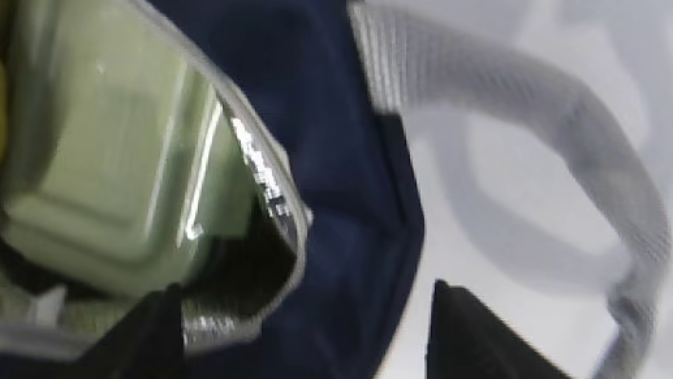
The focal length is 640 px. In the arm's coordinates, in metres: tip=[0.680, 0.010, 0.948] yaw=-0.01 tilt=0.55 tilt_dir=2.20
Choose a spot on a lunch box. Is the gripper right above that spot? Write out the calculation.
Lunch box: pixel (108, 167)
Where the gripper would land: (337, 309)
Gap right in the picture ≈ -0.091 m
Gap up in the picture ≈ 0.036 m
Picture right, in the arm's axes = (cos(yaw), sin(yaw)) = (cos(-0.01), sin(-0.01)) = (1.000, -0.010)
Picture up, in the arm's axes = (-sin(yaw), cos(yaw)) = (0.010, 1.000)
Move = gap right · picture right + gap up · picture up = -0.091 · (1.000, -0.010) + 0.036 · (0.010, 1.000) = (-0.091, 0.037) m
Goal = tip + move = (0.680, 0.010) + (-0.091, 0.037) = (0.589, 0.047) m
Length of the move = √((-0.091)² + 0.037²) = 0.098 m
Lined up (within 0.02 m)? 0.098 ≥ 0.02, so no
